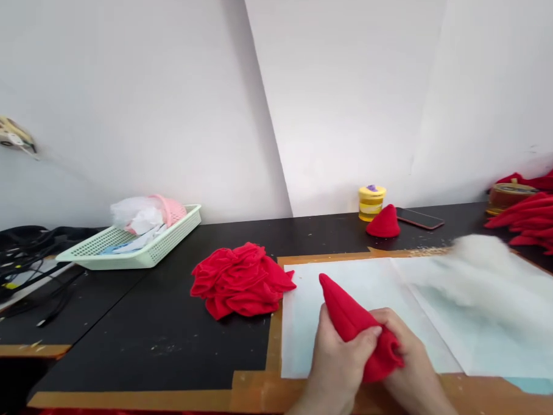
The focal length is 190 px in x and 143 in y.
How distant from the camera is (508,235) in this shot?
0.522 meters

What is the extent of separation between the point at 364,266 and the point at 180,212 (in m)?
0.632

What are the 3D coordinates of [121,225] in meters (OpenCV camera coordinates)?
(-0.569, 0.085, 0.737)

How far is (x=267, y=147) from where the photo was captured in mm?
604

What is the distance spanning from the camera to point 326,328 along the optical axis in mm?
250

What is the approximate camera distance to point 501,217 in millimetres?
489

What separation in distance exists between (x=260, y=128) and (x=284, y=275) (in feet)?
1.788

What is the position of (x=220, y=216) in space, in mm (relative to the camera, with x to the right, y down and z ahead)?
(-225, 45, 792)

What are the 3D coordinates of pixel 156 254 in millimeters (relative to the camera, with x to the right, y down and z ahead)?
(-356, 187, 593)

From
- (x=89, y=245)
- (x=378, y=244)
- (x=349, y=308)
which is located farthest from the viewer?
(x=89, y=245)

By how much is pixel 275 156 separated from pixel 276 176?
0.282 feet

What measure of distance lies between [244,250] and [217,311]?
158mm

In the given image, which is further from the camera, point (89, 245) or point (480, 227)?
point (89, 245)

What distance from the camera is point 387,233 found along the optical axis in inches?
21.17

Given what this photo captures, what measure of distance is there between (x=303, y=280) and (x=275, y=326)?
12.6cm

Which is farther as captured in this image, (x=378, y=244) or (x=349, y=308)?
(x=378, y=244)

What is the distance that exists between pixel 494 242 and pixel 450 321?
0.233 m

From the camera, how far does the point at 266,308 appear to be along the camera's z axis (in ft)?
1.241

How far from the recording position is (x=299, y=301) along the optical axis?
0.399m

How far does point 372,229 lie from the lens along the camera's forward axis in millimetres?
564

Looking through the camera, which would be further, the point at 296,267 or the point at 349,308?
the point at 296,267

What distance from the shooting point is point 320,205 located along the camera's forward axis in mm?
700

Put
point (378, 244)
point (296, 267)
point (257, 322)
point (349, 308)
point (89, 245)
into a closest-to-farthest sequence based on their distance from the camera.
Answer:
point (349, 308) → point (257, 322) → point (296, 267) → point (378, 244) → point (89, 245)
